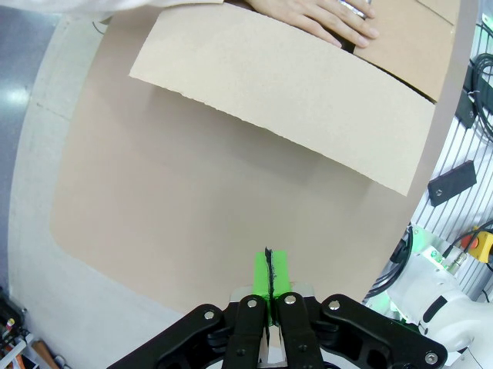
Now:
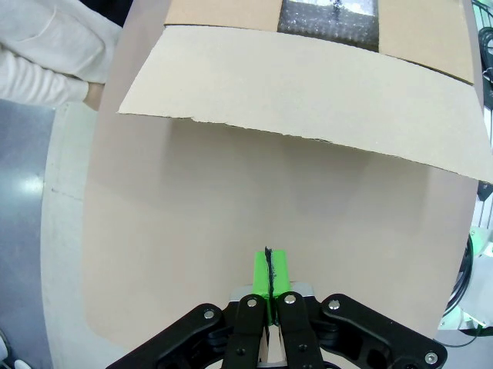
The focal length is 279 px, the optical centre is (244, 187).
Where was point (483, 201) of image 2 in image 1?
[434, 207]
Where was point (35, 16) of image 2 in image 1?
out of view
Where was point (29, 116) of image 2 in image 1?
[29, 29]
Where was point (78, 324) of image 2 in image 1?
[39, 238]
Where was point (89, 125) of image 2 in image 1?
[86, 46]
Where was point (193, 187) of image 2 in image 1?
[169, 127]
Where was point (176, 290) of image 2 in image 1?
[136, 215]
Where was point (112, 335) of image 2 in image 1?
[73, 248]
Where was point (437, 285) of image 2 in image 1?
[365, 265]
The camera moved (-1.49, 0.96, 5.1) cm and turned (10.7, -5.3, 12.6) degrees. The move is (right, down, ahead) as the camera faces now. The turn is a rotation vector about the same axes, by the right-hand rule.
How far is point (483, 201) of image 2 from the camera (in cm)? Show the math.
Same point in image 1: (434, 207)
Lens distortion: too large to triangulate
Depth by eye ≈ 44.3 cm
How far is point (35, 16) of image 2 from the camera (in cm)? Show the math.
Same point in image 1: out of view, so can't triangulate
Depth by eye ≈ 28.9 cm
